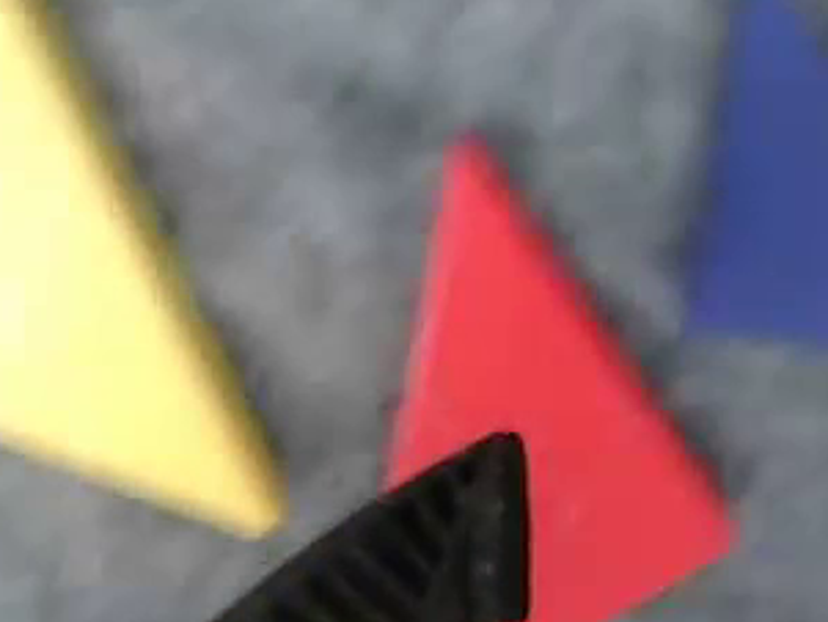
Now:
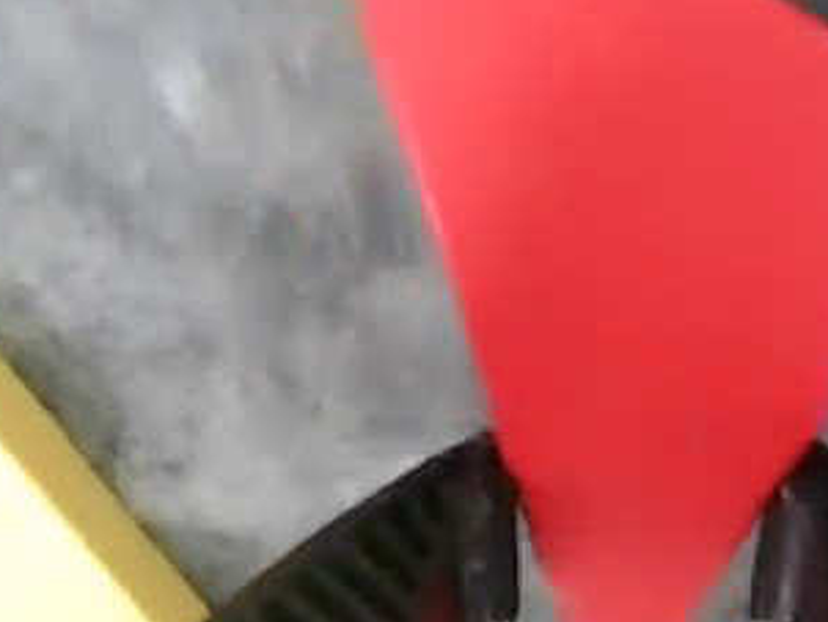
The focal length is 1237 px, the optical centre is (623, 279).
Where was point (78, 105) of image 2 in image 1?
out of view
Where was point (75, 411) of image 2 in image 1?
[151, 202]
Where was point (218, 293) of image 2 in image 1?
[290, 135]
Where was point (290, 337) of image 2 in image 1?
[334, 181]
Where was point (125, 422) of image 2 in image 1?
[186, 219]
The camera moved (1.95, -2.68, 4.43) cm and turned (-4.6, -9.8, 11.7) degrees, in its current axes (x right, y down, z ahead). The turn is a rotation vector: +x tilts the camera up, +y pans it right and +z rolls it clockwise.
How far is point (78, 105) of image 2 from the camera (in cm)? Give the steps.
In image 1: out of view, so can't triangulate
Depth ≈ 11.4 cm
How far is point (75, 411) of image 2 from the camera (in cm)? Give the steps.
In image 1: (151, 202)
Lens distortion: small
With the camera's turn undone = (151, 202) rotated by (4.6, 9.8, -11.7) degrees = (362, 181)
Parallax in x = 362 − 75 = 287 px
Pixels from centre = 362 − 623 = -261 px
Depth = (focal length × move right − pixels from centre × move ahead) ÷ parallax = (1237 × 1.95 − (-261) × 4.43) ÷ 287 = (2412.15 − (-1156.23)) ÷ 287 = 3568.38 ÷ 287 = 12.4 cm
